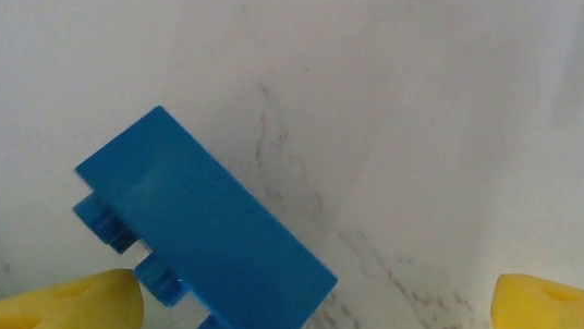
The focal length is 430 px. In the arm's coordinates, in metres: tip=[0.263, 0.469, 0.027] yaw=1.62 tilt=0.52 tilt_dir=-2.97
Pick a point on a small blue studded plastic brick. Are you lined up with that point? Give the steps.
Small blue studded plastic brick: at (206, 235)
Where the gripper would land: (317, 295)
Gap right in the image ≈ -0.018 m
Gap up in the image ≈ 0.015 m
Image right, in the arm's axes = (cos(yaw), sin(yaw)) = (cos(1.62), sin(1.62)) = (-0.049, 0.999)
Image up, in the arm's axes = (-sin(yaw), cos(yaw)) = (-0.999, -0.049)
Move = gap right · image right + gap up · image up = -0.018 · (-0.049, 0.999) + 0.015 · (-0.999, -0.049) = (-0.014, -0.019) m
Target = tip + move = (0.263, 0.469) + (-0.014, -0.019) = (0.249, 0.450) m
Distance to move = √((-0.014)² + (-0.019)²) = 0.024 m
Lined up (within 0.02 m)? 0.024 ≥ 0.02, so no
